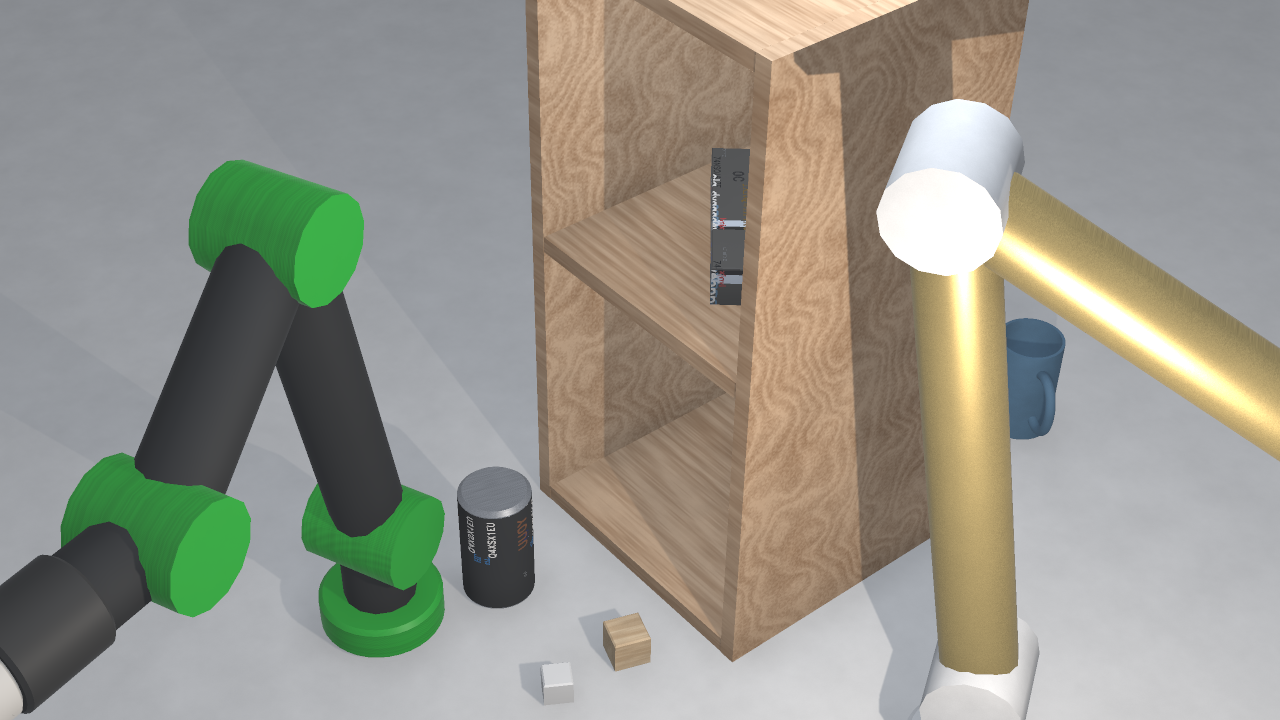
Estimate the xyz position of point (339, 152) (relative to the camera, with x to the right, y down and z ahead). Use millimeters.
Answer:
(-371, -256, 2249)

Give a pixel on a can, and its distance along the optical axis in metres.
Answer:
(496,537), 1.597 metres

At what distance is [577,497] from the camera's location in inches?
68.97

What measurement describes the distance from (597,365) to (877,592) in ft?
1.099

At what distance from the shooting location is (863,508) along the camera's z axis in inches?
63.98

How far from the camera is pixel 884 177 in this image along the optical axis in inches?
54.56

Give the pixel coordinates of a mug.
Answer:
(1032, 375)

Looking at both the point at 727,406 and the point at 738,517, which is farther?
the point at 727,406

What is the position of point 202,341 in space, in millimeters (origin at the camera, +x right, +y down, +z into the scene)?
(-299, -13, 1246)

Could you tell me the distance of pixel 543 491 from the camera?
5.837ft

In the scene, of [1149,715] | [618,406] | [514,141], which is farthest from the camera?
[514,141]

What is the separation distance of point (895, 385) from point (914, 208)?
0.414 m

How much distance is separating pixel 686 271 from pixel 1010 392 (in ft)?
1.455

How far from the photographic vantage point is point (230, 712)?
1562 millimetres

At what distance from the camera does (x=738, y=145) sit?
1.686 m

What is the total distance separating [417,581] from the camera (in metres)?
1.588

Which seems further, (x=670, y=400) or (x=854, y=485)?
(x=670, y=400)

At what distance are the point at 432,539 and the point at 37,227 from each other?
2.632 feet

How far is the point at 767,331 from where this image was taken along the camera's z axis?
1389 mm
